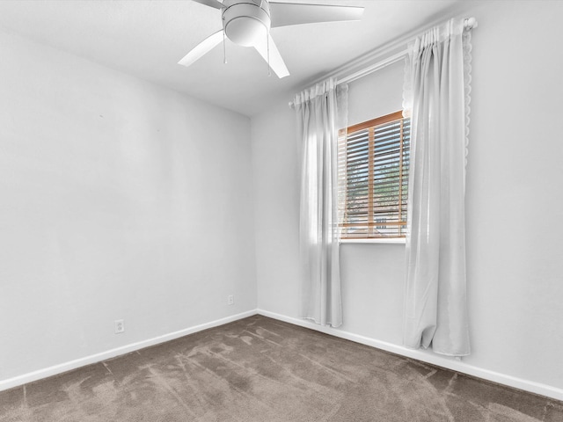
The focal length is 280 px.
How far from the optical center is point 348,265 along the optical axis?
106 inches

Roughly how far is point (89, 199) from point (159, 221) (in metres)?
0.65

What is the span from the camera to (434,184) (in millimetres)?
2055

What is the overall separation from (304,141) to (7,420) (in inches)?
120

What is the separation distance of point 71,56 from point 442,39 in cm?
301

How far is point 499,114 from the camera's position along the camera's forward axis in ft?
6.19

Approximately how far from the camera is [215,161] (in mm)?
3354

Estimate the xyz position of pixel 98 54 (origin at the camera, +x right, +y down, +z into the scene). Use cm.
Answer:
(-158, -135, 236)

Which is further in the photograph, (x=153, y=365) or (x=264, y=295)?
(x=264, y=295)

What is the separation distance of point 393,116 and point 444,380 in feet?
6.88

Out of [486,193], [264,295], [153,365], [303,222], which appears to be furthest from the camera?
[264,295]

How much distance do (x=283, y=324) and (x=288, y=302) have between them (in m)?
0.26

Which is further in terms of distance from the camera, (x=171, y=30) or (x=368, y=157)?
(x=368, y=157)

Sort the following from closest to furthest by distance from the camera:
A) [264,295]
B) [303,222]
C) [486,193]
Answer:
1. [486,193]
2. [303,222]
3. [264,295]

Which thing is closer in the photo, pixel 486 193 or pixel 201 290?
pixel 486 193

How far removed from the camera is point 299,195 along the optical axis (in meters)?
3.10

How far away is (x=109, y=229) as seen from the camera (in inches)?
99.2

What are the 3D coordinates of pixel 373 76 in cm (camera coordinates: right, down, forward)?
(85, -125, 254)

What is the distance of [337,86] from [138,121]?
2.02 metres

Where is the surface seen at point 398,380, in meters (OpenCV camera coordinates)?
(0.83, 1.21, 1.96)

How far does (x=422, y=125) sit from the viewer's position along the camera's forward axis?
2.12 metres

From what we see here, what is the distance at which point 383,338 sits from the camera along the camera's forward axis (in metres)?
2.48

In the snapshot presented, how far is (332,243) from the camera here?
2.72 m
